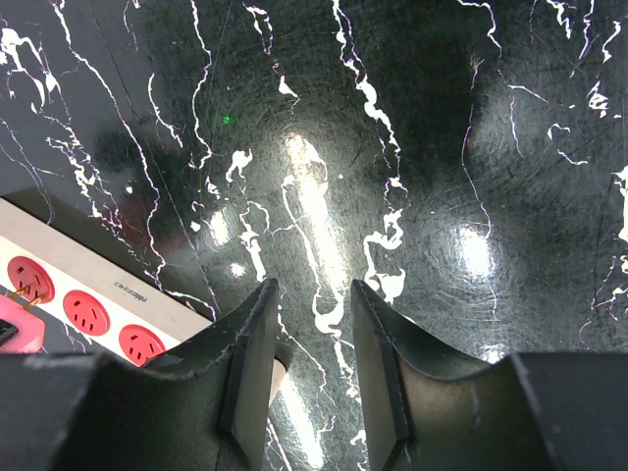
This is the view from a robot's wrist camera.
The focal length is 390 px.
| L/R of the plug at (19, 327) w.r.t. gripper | Left |
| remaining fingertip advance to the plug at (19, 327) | 2.7 cm |
